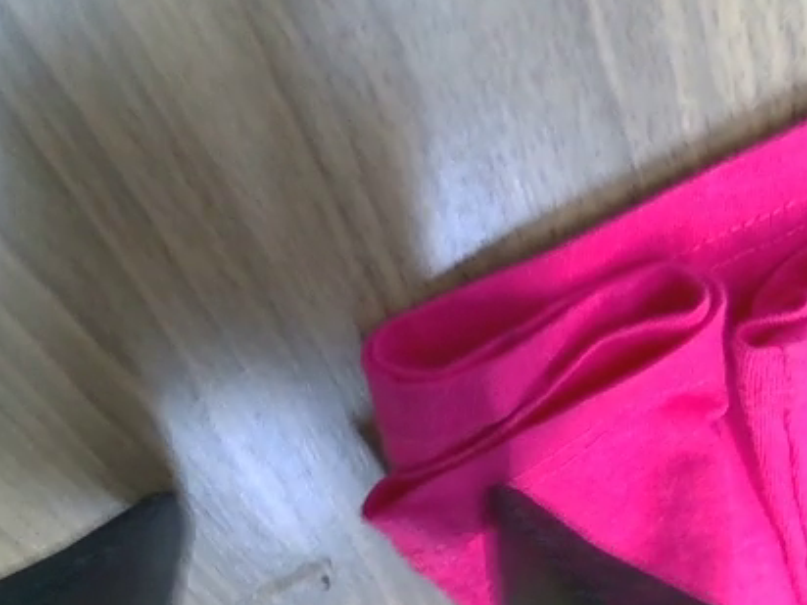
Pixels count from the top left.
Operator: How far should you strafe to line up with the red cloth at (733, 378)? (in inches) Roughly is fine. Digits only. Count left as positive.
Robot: -3
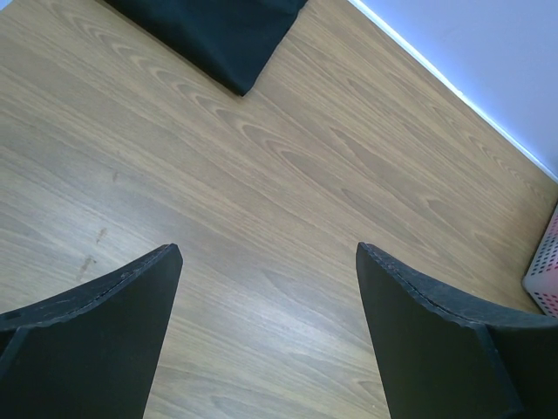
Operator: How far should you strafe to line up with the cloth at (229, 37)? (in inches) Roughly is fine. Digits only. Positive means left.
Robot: +2
